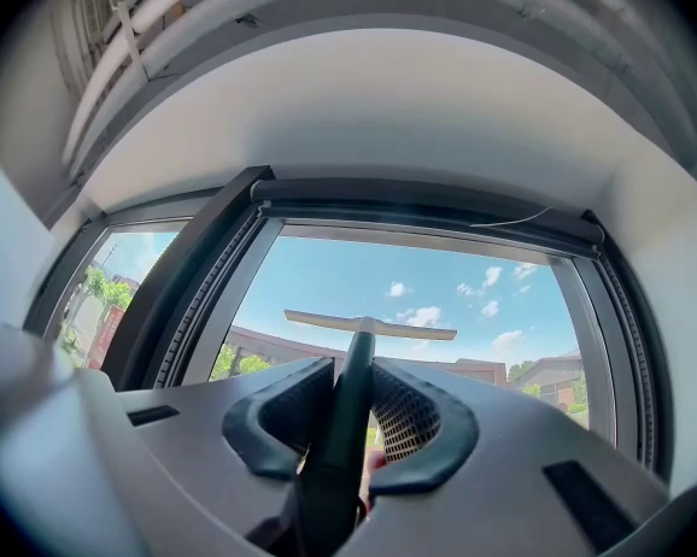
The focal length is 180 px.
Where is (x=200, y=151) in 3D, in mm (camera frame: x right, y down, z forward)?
(-414, -345, 359)

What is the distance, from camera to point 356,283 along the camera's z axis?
31.3 centimetres

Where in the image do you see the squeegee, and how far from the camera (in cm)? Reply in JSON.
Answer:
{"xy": [347, 373], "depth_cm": 10.5}

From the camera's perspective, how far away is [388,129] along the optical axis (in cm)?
28.3

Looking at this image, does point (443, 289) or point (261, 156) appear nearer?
point (443, 289)

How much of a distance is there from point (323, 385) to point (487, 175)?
0.474 m

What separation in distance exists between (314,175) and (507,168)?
0.442 metres

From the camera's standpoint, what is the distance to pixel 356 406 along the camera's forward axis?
8.6 centimetres

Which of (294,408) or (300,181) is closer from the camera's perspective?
(294,408)

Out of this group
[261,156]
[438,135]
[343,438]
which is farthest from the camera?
[261,156]

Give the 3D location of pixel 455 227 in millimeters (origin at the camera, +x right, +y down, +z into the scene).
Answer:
(178, -85, 271)

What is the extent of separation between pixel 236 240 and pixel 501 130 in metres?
0.536

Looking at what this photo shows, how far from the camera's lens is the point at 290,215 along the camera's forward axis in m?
0.324

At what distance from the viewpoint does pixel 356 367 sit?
109 mm

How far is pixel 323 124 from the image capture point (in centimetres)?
29.4

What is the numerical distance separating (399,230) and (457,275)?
135mm

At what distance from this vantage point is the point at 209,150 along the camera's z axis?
35.6 centimetres

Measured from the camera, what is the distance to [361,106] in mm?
255
